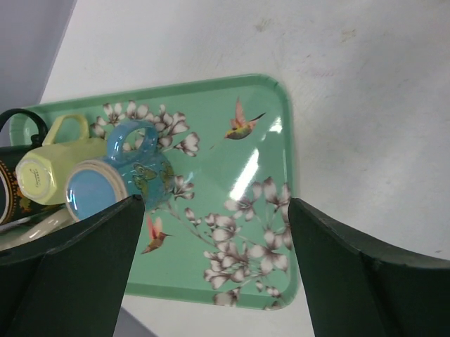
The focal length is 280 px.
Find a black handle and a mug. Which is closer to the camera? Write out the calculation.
Black handle: pixel (36, 138), depth: about 41.4 cm
Mug: pixel (100, 182), depth: about 28.6 cm
Depths: 28.6 < 41.4
Closer: mug
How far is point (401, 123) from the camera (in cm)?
30.3
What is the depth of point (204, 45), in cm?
35.1
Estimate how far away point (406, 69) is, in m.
0.294
